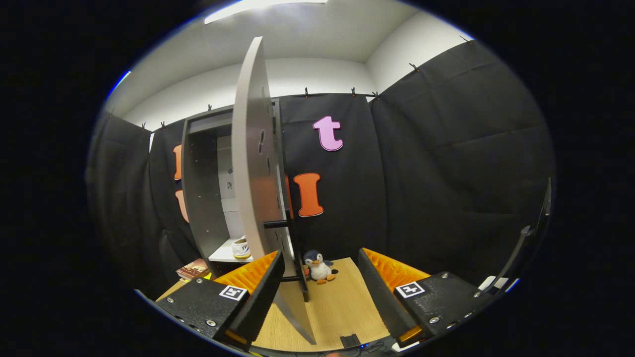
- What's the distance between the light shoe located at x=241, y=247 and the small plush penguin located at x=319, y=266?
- Around 43.6 centimeters.
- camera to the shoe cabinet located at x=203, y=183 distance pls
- Around 53.7 centimeters.
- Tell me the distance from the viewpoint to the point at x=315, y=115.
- Around 102.0 centimeters.
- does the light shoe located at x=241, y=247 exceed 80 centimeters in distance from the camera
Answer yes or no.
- No.
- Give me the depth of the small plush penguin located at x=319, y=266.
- Around 74.0 centimeters.
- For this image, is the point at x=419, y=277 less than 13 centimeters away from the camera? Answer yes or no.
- Yes.
